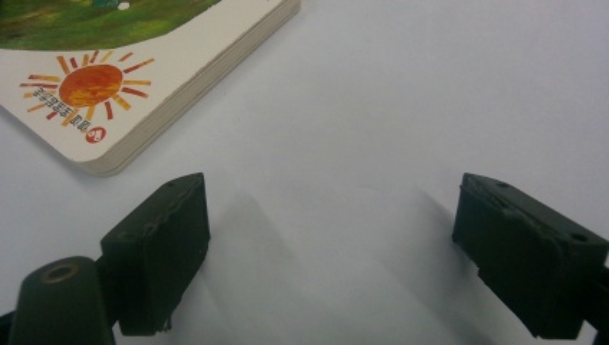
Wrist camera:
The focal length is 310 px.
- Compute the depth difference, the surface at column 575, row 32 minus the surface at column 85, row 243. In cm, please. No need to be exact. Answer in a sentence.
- The depth of the surface at column 575, row 32 minus the depth of the surface at column 85, row 243 comes out to 5 cm.
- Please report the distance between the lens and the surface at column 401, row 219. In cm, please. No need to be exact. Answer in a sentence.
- From the viewpoint of this photo, the surface at column 401, row 219 is 11 cm away.
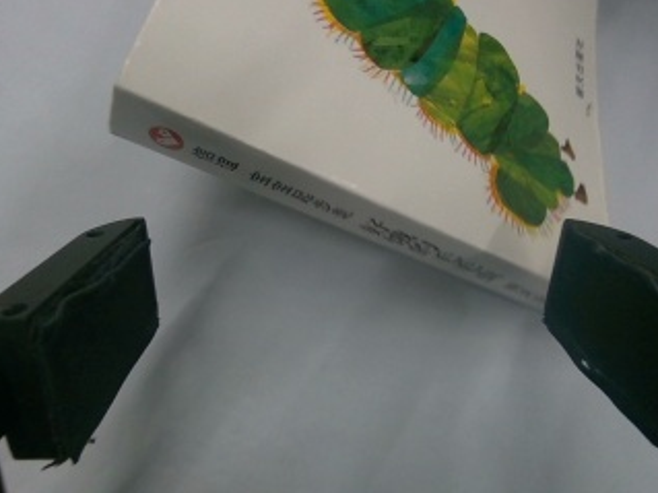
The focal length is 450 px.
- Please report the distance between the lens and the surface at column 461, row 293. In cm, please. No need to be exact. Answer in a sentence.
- From the viewpoint of this photo, the surface at column 461, row 293 is 13 cm away.
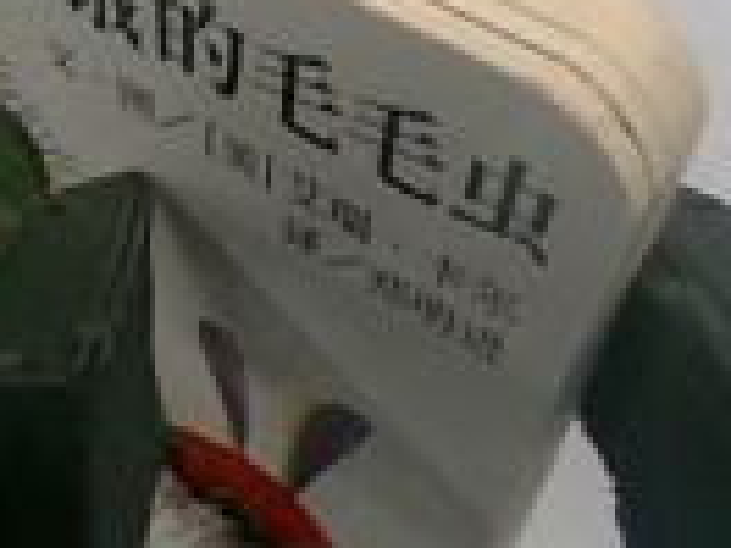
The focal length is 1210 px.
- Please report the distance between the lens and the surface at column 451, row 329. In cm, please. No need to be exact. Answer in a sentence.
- From the viewpoint of this photo, the surface at column 451, row 329 is 8 cm away.
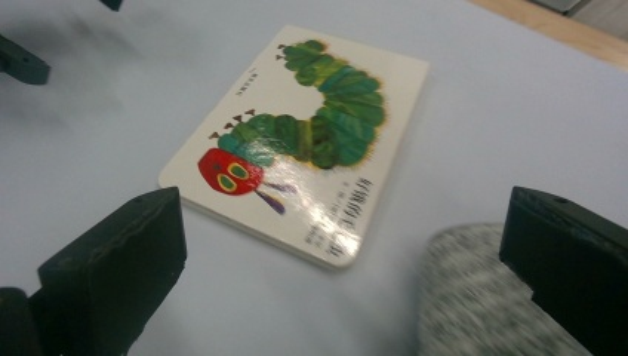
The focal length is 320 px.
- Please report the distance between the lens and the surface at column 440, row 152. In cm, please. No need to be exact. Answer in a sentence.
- From the viewpoint of this photo, the surface at column 440, row 152 is 22 cm away.
